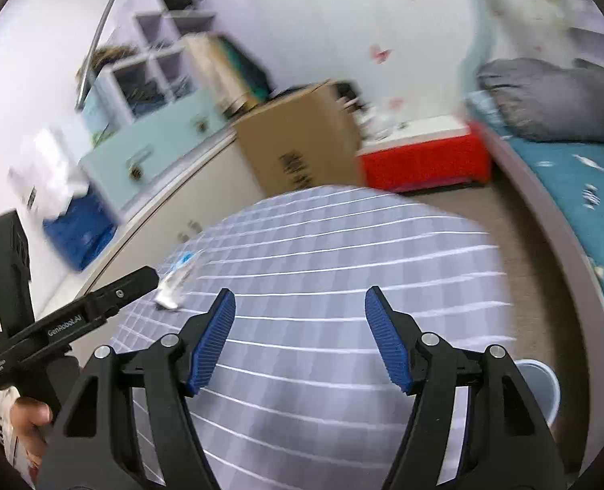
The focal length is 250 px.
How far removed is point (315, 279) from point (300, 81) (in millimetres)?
1551

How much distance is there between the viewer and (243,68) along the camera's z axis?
103.0 centimetres

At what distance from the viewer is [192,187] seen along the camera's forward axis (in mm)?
852

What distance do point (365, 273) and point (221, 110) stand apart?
3.897 feet

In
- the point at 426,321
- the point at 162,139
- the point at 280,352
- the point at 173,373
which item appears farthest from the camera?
the point at 162,139

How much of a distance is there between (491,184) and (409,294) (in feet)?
4.956

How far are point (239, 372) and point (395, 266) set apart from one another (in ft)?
0.651

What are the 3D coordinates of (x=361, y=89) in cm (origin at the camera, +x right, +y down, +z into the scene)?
(38.2, -98.7, 131.8)

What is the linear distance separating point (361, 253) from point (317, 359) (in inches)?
5.27

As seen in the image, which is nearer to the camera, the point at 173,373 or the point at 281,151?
the point at 173,373

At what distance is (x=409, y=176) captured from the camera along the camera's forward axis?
51.42 inches

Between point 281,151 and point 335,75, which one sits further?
point 335,75

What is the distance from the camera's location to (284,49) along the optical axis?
122.8cm

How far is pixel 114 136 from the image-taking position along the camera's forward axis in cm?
61.5

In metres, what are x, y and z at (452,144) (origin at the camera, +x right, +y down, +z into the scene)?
(0.830, -0.534, 1.092)

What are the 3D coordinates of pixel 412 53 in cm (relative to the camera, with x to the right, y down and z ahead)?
(68.4, -114.8, 105.0)

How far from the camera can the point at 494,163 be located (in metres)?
1.208

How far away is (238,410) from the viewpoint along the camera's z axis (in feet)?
0.631

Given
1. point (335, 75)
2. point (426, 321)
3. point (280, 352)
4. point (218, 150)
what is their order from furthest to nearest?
point (335, 75) → point (218, 150) → point (280, 352) → point (426, 321)

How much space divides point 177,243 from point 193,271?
43.8cm

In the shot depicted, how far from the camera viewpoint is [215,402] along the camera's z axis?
205mm

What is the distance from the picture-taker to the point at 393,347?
0.266 ft

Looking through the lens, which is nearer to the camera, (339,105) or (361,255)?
(361,255)
